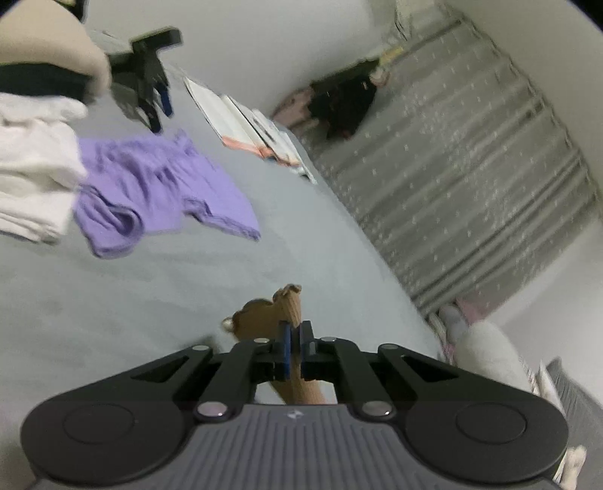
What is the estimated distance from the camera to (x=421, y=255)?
2166 mm

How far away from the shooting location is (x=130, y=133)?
301mm

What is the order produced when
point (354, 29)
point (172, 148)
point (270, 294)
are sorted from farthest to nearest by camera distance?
point (354, 29)
point (270, 294)
point (172, 148)

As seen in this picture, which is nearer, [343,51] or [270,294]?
[270,294]

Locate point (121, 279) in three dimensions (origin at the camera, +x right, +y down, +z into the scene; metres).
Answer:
(-0.131, 0.015, 0.182)

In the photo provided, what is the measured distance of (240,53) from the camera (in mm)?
1399

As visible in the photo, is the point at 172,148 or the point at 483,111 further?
the point at 483,111

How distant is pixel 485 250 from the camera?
1958 mm

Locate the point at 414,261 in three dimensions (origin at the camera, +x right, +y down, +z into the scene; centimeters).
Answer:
(100.6, 1.7, 219.6)

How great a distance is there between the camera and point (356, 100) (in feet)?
6.658

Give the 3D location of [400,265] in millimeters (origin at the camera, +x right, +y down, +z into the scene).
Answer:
(893, 49, 2240)

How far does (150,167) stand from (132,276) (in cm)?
12.1

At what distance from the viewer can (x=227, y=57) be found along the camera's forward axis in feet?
4.497

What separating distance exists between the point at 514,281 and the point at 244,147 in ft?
8.248

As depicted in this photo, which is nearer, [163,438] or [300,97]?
[163,438]

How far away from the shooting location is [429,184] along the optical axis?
2052mm

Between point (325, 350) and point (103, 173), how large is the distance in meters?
0.246

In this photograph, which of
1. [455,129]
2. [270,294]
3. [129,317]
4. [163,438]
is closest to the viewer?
[163,438]

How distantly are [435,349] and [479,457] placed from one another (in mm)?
1238

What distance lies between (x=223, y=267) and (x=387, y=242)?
2.126m

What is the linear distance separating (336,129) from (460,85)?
1276 mm

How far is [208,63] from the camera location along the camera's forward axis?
4.388 ft

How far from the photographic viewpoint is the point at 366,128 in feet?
7.263
